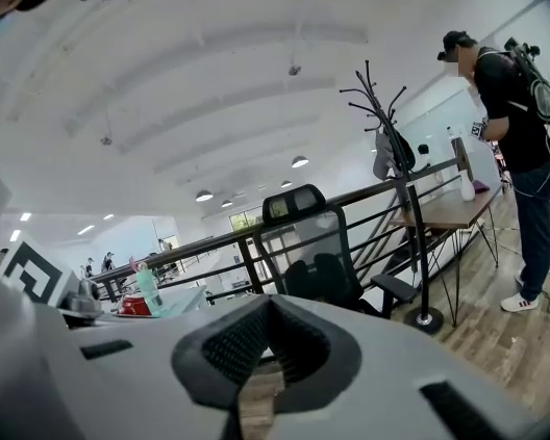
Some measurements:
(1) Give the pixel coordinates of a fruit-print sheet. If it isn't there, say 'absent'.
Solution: absent
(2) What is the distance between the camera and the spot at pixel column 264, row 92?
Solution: 9.1 feet
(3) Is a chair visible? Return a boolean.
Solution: true
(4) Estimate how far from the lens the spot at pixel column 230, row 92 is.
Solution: 8.3 feet
